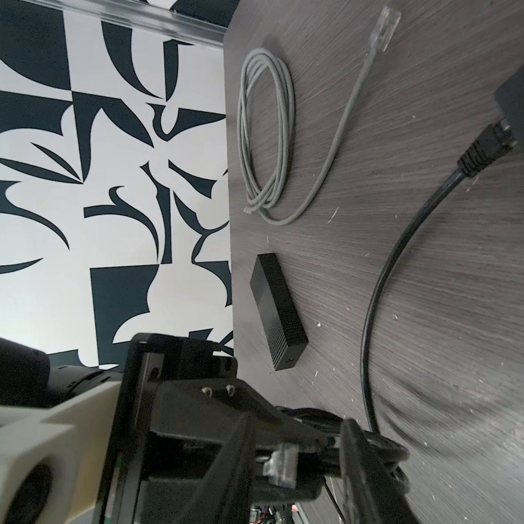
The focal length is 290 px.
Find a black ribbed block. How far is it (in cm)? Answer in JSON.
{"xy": [273, 299], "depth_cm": 38.2}
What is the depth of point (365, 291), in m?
0.255
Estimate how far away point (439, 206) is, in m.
0.184
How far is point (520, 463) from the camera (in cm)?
15.0
